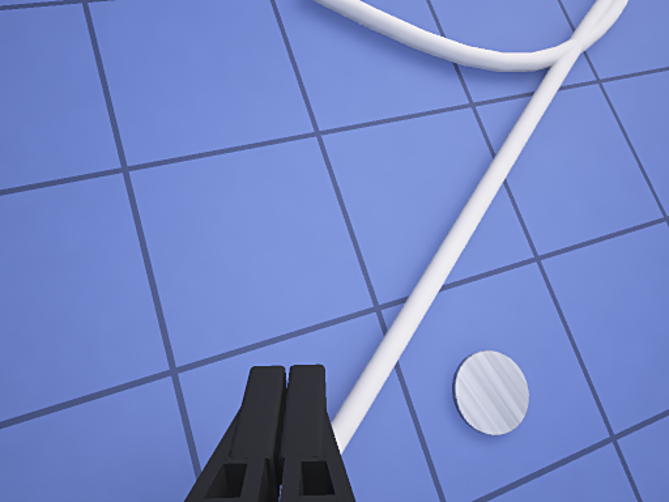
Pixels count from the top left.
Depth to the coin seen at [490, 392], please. 12.3 centimetres
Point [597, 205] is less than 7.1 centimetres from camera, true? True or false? False
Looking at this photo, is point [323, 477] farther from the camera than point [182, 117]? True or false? False
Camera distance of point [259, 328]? 11.7 centimetres
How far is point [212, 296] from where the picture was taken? 11.7 centimetres
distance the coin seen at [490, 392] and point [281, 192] 7.8 centimetres
